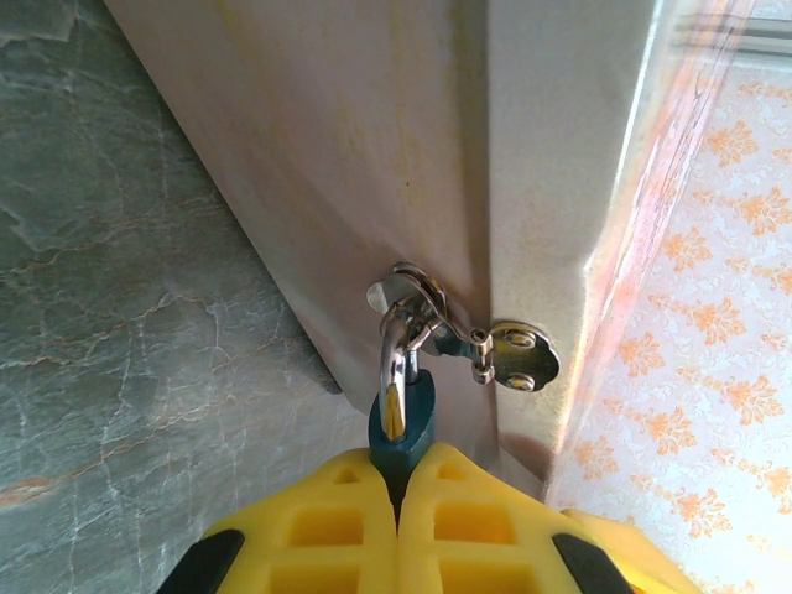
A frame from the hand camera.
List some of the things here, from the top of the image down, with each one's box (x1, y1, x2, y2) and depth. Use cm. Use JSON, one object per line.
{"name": "white door", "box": [108, 0, 730, 490], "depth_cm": 5.6}
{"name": "silver metal hasp latch", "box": [366, 262, 559, 394], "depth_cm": 8.5}

